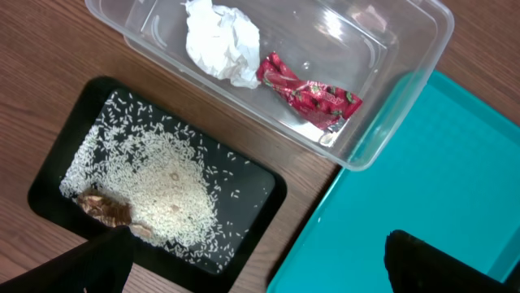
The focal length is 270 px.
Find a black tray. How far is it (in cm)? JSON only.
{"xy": [249, 212], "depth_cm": 36.5}
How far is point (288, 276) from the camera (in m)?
0.38
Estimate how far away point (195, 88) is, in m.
0.35
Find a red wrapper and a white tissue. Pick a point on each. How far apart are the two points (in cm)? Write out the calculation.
Red wrapper: at (323, 102), depth ≈ 30.8 cm
White tissue: at (223, 39), depth ≈ 30.4 cm
Difference across the image ≈ 13.8 cm
Depth difference = 30.8 − 30.4 = 0.4 cm
Straight-line distance = √(difference across the image² + depth difference²) = √(13.8² + 0.4²) = 13.8 cm
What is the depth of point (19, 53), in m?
0.33
